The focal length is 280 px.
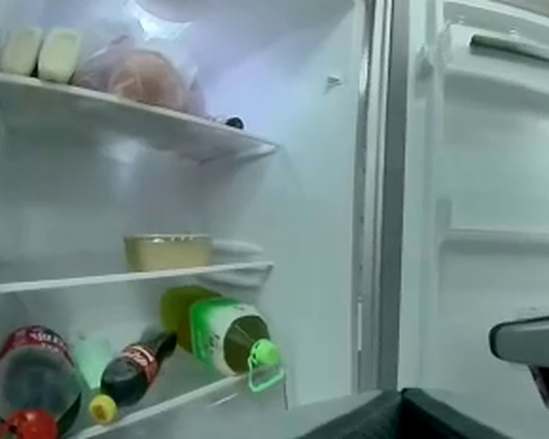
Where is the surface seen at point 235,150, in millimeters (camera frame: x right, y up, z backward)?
(-76, 130, -576)

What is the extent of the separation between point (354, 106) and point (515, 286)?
1.143 feet

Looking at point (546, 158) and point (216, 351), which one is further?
point (216, 351)

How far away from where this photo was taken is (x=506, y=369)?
27.7 centimetres

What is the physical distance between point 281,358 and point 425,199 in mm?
366

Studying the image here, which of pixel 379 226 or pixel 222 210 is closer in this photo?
pixel 379 226

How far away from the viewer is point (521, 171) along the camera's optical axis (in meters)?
0.286

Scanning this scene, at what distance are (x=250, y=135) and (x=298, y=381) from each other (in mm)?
411

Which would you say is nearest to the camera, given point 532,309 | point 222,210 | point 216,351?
point 532,309

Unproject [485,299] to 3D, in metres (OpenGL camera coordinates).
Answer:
(0.271, -0.107, -0.294)

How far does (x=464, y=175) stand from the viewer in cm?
31.2

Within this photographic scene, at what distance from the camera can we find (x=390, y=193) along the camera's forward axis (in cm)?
33.6

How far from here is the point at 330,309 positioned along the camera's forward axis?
40.7 centimetres

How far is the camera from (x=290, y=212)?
0.478 m

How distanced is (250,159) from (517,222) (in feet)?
1.540

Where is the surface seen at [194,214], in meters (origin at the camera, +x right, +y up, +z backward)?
(-0.186, 0.012, -0.712)

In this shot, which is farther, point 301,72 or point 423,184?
point 301,72

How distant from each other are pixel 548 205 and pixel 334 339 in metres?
0.375

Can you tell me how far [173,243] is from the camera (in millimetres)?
421

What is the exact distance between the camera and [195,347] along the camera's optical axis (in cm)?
50.1

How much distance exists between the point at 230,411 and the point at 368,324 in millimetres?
256

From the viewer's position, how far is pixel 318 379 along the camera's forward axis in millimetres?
418

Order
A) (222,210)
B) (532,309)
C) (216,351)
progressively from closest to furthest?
(532,309), (216,351), (222,210)
